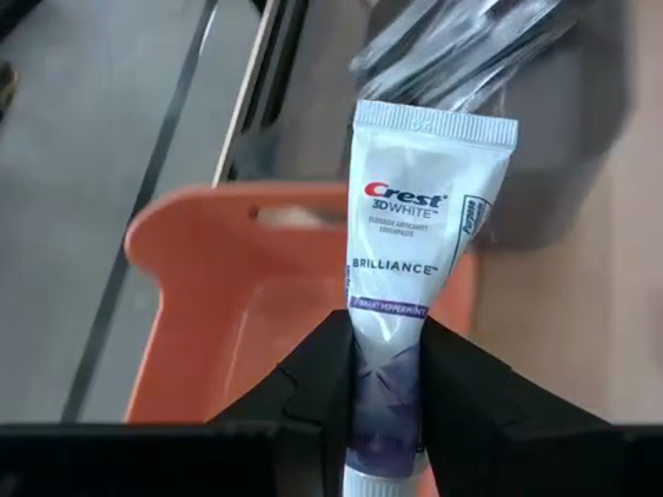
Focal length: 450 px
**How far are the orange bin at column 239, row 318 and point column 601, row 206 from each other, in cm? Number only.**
17.9

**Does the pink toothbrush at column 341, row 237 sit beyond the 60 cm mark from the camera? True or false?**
Not in view

